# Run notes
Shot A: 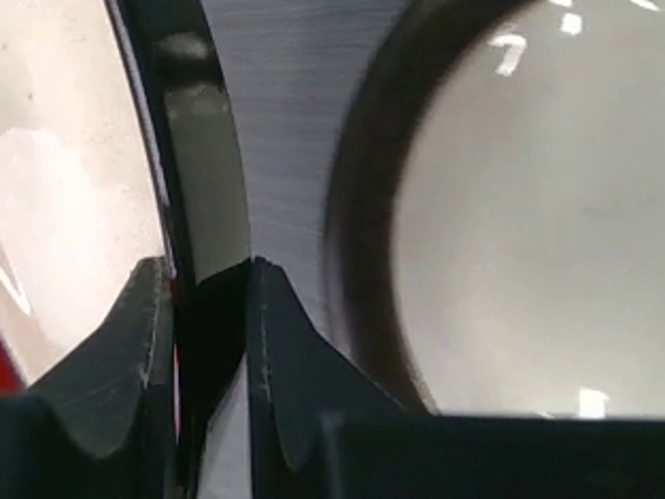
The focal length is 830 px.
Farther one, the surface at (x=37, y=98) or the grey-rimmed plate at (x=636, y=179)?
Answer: The grey-rimmed plate at (x=636, y=179).
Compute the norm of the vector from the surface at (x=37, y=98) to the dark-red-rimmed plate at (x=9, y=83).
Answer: About 1.5 cm.
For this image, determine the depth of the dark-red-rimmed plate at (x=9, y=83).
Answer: About 20.2 cm.
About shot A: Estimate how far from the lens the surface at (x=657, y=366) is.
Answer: About 26.0 cm.
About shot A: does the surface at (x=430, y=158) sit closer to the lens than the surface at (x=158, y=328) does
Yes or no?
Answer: No.
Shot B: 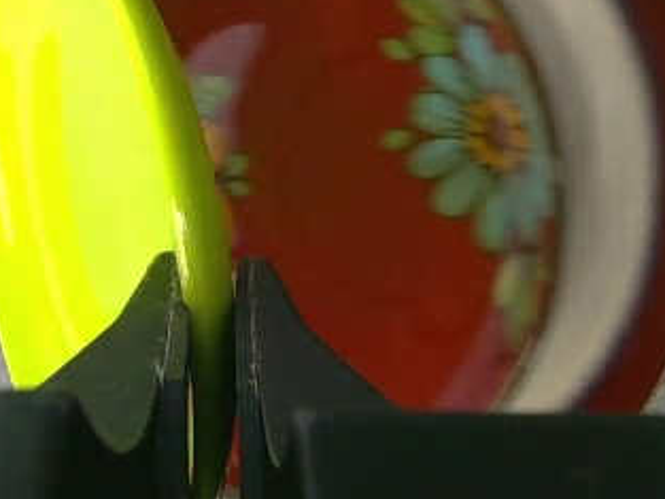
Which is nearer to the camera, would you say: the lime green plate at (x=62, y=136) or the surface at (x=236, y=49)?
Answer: The lime green plate at (x=62, y=136).
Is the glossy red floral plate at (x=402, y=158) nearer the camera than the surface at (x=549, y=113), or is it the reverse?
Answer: The surface at (x=549, y=113).
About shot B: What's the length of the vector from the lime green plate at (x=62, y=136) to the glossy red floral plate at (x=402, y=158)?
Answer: About 8.1 cm.
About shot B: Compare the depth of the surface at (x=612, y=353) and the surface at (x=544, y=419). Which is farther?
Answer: The surface at (x=612, y=353).
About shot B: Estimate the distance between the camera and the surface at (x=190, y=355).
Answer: About 11.1 cm.
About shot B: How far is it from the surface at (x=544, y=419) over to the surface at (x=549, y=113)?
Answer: About 14.6 cm.
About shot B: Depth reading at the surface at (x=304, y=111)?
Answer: About 21.9 cm.
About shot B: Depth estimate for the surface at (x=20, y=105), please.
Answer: About 19.5 cm.
